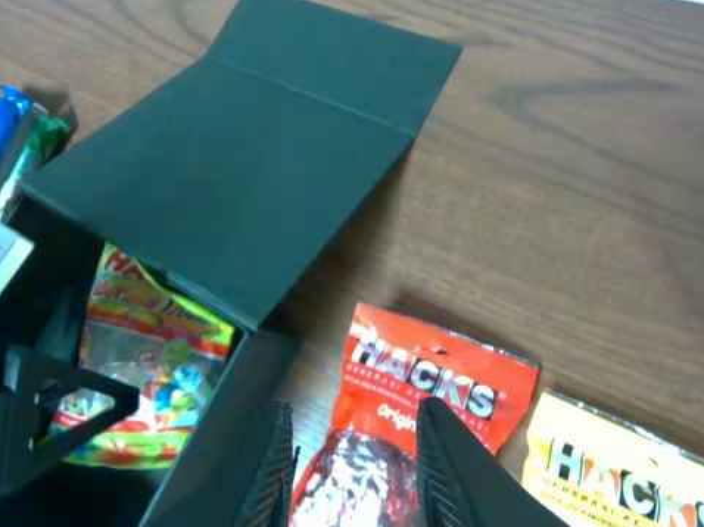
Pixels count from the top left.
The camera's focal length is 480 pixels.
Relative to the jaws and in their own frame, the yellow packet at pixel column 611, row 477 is 14 centimetres right, 14 centimetres down and 11 centimetres forward.
